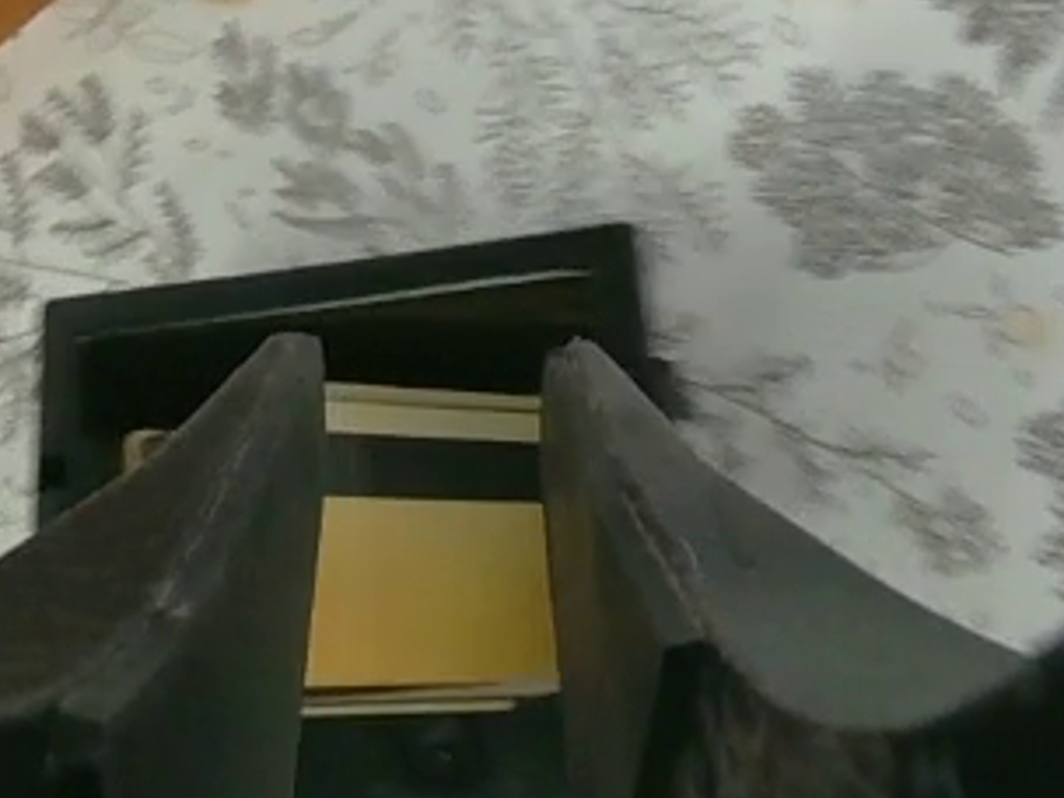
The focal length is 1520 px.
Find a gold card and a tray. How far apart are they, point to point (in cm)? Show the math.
Gold card: at (432, 589), depth ≈ 29.1 cm
Tray: at (96, 362), depth ≈ 29.5 cm
Difference across the image ≈ 7.8 cm
Depth difference = 29.5 − 29.1 = 0.4 cm
Total distance = √(difference across the image² + depth difference²) = √(7.8² + 0.4²) = 7.8 cm
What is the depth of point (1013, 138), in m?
0.346
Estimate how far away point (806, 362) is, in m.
0.339
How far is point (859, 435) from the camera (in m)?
0.331
